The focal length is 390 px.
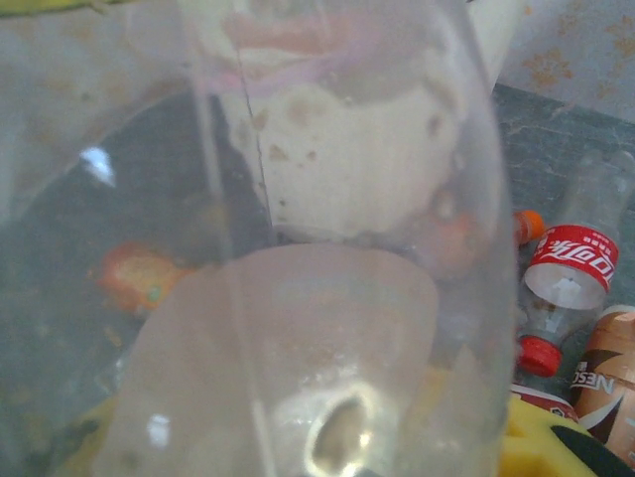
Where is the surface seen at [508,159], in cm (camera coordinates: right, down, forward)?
(22.2, -9.0, 45.9)

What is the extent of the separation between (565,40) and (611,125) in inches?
4.73

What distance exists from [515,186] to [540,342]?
0.203 metres

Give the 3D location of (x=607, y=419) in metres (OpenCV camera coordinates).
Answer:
(0.194, 0.125, 0.261)

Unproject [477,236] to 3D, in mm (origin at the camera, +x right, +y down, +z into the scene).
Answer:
(157, 1, 388)

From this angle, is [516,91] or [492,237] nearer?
[492,237]

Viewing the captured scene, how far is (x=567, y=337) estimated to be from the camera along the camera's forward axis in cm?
31.4

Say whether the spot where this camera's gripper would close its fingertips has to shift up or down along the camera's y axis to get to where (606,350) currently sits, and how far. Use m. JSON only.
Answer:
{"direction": "down", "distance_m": 0.050}

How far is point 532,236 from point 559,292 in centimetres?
6.8

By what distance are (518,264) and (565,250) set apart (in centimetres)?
5.7

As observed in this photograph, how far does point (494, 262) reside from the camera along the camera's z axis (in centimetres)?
37.5

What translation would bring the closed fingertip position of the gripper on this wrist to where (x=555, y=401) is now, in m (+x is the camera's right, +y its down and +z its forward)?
(0.156, 0.076, 0.164)

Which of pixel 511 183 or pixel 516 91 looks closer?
pixel 511 183

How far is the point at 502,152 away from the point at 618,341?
0.255 m

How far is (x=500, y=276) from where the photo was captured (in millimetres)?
366

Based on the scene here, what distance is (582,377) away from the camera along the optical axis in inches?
11.31

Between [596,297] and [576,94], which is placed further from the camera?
[576,94]

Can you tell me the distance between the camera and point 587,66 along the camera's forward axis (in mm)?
463

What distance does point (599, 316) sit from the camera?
1.038ft

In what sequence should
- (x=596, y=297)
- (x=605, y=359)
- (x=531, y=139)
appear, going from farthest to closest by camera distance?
1. (x=531, y=139)
2. (x=596, y=297)
3. (x=605, y=359)

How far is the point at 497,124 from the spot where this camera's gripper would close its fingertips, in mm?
487

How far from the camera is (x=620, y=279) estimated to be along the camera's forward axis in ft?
1.200

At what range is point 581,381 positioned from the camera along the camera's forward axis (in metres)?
0.285

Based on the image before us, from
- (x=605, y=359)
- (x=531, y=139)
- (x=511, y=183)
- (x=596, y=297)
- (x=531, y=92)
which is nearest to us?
(x=605, y=359)

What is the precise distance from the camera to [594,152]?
0.455m

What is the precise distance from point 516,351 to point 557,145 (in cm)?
28.6
